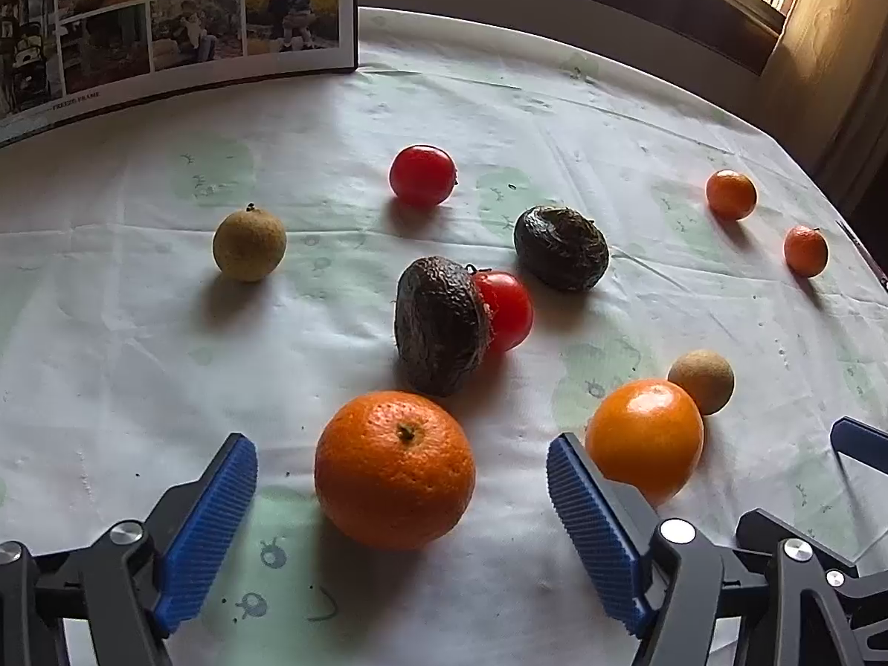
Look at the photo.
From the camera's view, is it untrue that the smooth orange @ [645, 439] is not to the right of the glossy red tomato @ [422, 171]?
yes
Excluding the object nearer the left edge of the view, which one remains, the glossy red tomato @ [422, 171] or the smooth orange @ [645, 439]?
the smooth orange
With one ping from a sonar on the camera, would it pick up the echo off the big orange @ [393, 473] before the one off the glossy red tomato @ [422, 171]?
yes
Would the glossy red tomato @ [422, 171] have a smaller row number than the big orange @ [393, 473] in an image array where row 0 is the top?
yes
